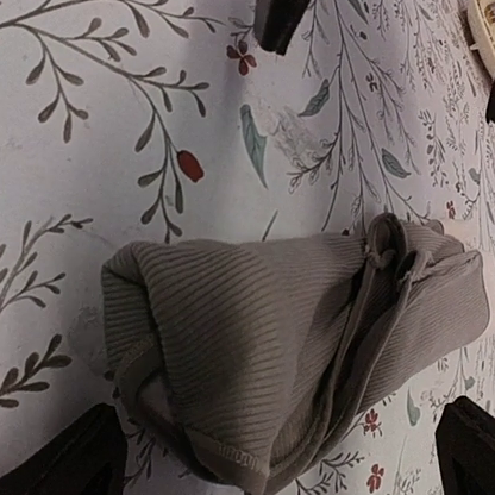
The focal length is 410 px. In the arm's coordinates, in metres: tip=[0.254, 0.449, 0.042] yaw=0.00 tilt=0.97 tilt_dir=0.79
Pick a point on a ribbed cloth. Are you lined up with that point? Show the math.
Ribbed cloth: at (271, 340)
Going straight down, the gripper lands at: (201, 402)
Offset right in the picture ≈ -0.008 m (measured in the arm's xy plane; from this camera angle, the point appears right of the landing spot)
Offset up in the picture ≈ 0.024 m
Picture right, in the arm's axes = (cos(yaw), sin(yaw)) = (cos(0.00), sin(0.00)) = (1.000, 0.000)
Picture up, in the arm's axes = (-sin(yaw), cos(yaw)) = (0.000, 1.000)
Move = offset right × picture right + offset up × picture up = -0.008 × (1.000, 0.000) + 0.024 × (0.000, 1.000) = (-0.008, 0.024) m
Target = tip + move = (0.254, 0.449) + (-0.008, 0.024) = (0.246, 0.473) m
Length of the move = √((-0.008)² + 0.024²) = 0.025 m
Lined up (within 0.02 m)? 0.025 ≥ 0.02, so no
